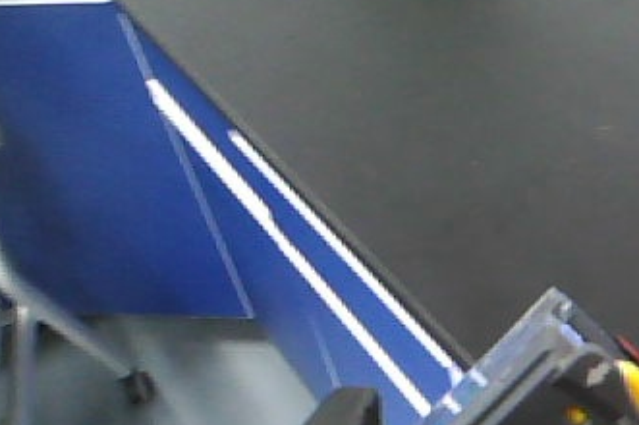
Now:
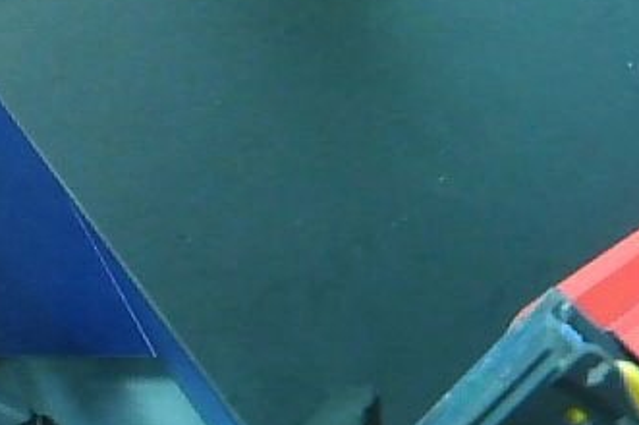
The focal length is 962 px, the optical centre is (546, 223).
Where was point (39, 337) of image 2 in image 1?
[141, 296]
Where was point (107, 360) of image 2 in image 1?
[201, 322]
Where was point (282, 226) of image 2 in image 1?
[456, 167]
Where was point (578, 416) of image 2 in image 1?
moved
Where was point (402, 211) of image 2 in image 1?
[569, 155]
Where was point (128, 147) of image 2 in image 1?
[297, 94]
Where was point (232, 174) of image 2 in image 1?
[401, 120]
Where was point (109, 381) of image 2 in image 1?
[203, 341]
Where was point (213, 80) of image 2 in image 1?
[369, 35]
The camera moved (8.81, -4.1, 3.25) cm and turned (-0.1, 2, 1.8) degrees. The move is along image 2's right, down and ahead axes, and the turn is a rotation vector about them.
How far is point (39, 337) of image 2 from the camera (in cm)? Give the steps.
Same point in image 1: (141, 296)
Lens distortion: small
With the camera's turn undone = (141, 296) rotated by (0.1, -2, -1.8) degrees = (103, 309)
Shift in x = 103 - 39 = 64 px
Pixels from centre = 103 - 546 = -443 px
Depth = (focal length * move right - pixels from centre * move ahead) / shift = (962 * 8.81 - (-443) * 3.25) / 64 = (8475.22 - (-1439.75)) / 64 = 9914.97 / 64 = 154.9 cm
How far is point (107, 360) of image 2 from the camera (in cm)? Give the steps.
Same point in image 1: (201, 322)
Lens distortion: small
With the camera's turn undone = (201, 322) rotated by (0.1, -2, -1.8) degrees = (166, 333)
Shift in x = 166 - 107 = 59 px
Pixels from centre = 166 - 546 = -380 px
Depth = (focal length * move right - pixels from centre * move ahead) / shift = (962 * 8.81 - (-380) * 3.25) / 59 = (8475.22 - (-1235)) / 59 = 9710.22 / 59 = 164.6 cm
